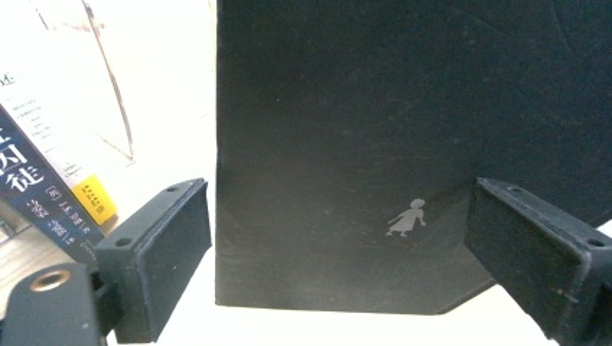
Tell me how far into the scene the spot at column 31, row 255 sits, measured from the camera. (in metres)
=> 0.171 m
Guess how far the spot at column 285, row 284 is from the lens. (in metres)
=> 0.158 m
Tell me the distance from the camera to the spot at column 303, row 244. (in metres)
=> 0.134 m
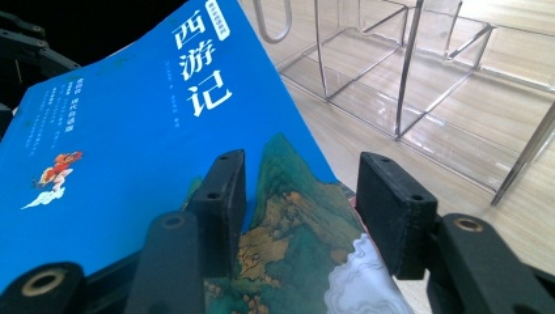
Tell me how far into the scene the spot at column 55, row 87 sits, measured from the camera. (in metres)
=> 0.206 m
Guess how far the spot at column 343, row 28 is from the lens. (in metres)
=> 0.356 m
Tell me the distance from the camera to the spot at column 106, row 185. (in metres)
=> 0.136 m
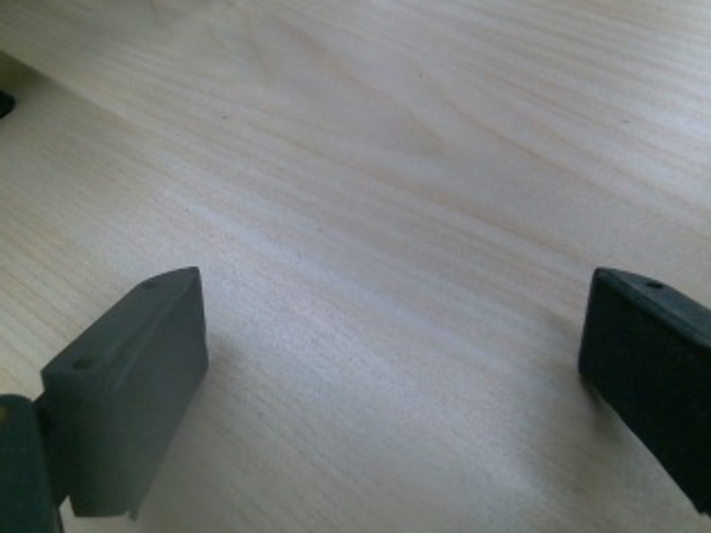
Tell me how far into the scene the spot at column 274, row 366 sits, measured from the camera. (in metres)
=> 0.104 m
Guess how far the spot at column 52, row 307 is from the lens. (in metres)
=> 0.109 m
Tell me the distance from the camera to the spot at column 227, row 155. (in metres)
=> 0.131 m
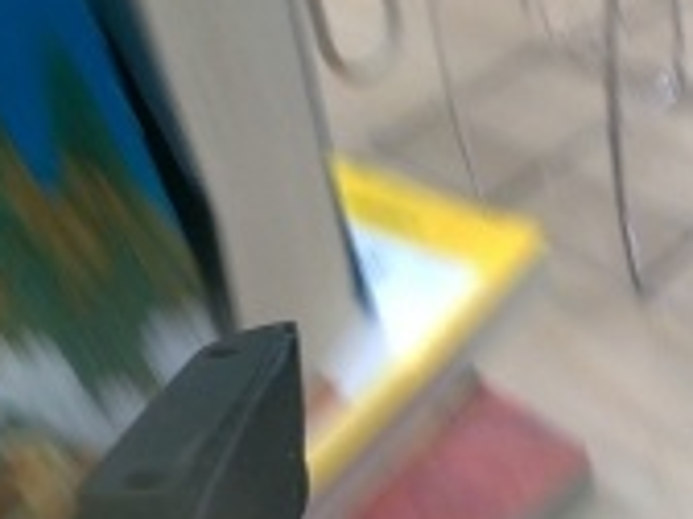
Tell me how far into the scene the spot at column 587, row 228 sits, measured from the camera. (in metres)
=> 0.334 m
Guess how far the spot at column 365, row 245 is from the lens. (in metres)
=> 0.234 m
Tell me the distance from the camera to the spot at column 645, row 191. (in metres)
=> 0.341 m
